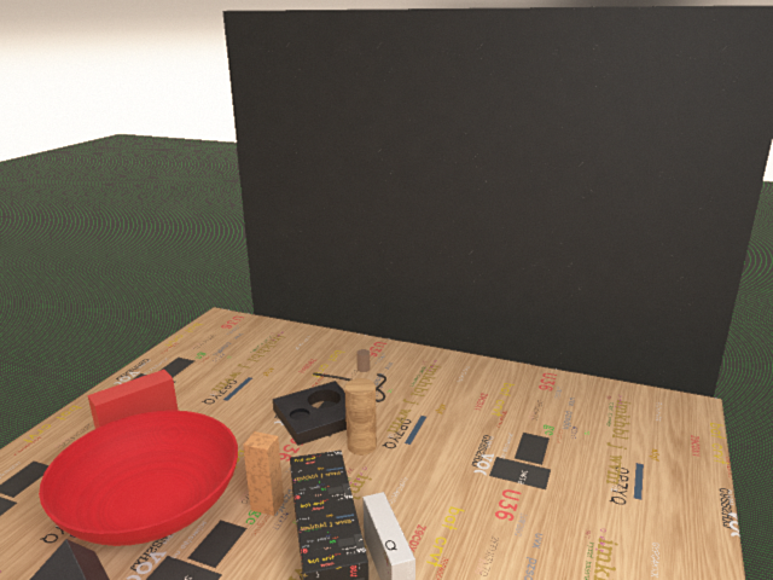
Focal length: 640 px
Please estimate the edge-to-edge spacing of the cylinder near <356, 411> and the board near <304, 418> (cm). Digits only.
2
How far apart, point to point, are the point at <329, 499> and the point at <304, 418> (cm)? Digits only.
19
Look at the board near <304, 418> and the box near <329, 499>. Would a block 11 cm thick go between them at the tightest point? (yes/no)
No
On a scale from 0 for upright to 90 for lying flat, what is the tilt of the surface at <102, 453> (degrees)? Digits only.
37
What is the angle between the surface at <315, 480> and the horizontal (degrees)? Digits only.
0
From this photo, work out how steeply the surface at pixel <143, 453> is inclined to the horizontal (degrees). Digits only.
39
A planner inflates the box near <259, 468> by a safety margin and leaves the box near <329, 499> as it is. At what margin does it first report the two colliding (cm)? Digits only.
1
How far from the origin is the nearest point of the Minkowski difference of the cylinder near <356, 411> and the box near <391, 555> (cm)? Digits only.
12
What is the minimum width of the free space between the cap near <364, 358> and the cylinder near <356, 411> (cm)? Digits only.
15
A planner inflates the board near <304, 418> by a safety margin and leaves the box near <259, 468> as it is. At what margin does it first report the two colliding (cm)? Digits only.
9
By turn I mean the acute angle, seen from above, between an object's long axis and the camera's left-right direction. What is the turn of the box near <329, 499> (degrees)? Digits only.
78
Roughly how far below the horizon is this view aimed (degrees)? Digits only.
24
